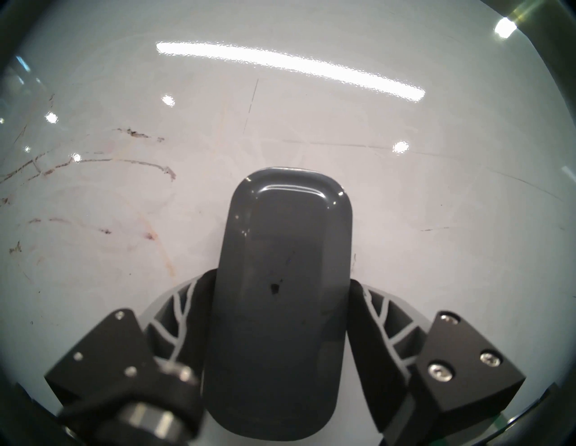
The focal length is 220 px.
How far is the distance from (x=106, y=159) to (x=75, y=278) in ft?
0.257

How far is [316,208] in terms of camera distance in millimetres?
95

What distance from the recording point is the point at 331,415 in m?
0.089

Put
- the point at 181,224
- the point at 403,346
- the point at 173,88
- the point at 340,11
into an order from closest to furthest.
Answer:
the point at 403,346
the point at 181,224
the point at 173,88
the point at 340,11

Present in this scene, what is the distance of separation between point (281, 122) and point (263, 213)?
0.077m

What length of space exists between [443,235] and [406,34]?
0.641 feet

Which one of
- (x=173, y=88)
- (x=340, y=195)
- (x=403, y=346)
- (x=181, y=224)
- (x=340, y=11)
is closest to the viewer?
(x=403, y=346)

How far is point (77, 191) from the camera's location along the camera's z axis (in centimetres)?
12.1

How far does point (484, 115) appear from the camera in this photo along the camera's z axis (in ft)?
0.514

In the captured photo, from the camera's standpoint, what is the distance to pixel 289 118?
0.464 feet

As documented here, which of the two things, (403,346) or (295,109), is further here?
(295,109)

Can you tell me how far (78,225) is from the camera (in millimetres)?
117

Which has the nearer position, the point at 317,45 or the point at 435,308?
the point at 435,308

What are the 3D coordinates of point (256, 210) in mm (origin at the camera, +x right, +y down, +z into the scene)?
(-13, -5, 94)

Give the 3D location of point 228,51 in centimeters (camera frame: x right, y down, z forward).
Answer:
(-4.4, -13.2, 15.3)

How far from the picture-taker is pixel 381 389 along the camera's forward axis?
6.0 cm

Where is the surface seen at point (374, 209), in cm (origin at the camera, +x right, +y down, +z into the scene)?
(5.3, -0.7, 13.0)

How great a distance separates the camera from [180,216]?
122 millimetres

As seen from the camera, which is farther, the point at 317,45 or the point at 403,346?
the point at 317,45

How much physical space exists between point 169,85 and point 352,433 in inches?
9.90

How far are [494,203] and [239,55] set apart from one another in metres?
0.221

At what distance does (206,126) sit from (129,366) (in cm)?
13.4

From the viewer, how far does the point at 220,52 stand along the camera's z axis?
15.2 cm
